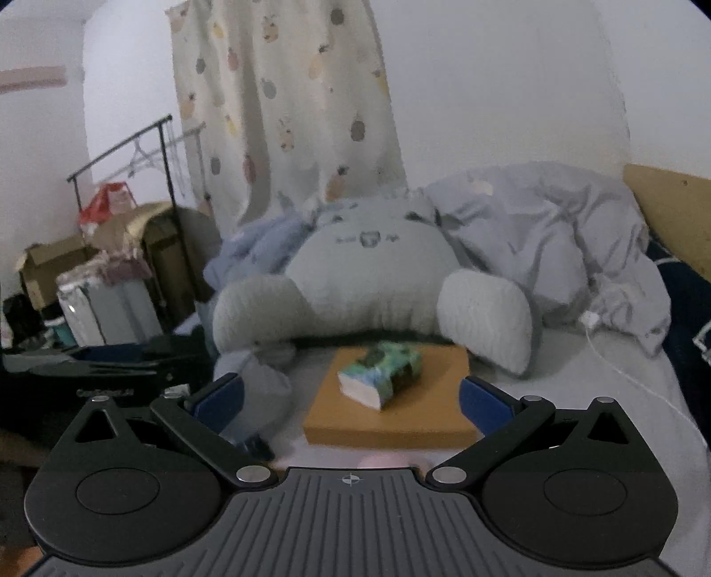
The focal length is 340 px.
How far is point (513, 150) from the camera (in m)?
1.11
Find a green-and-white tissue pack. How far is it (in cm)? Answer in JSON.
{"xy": [382, 371], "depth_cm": 55.6}
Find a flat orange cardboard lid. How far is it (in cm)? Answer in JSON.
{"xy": [391, 415], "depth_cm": 52.4}
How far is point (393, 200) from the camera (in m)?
1.06
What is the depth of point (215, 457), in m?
0.06
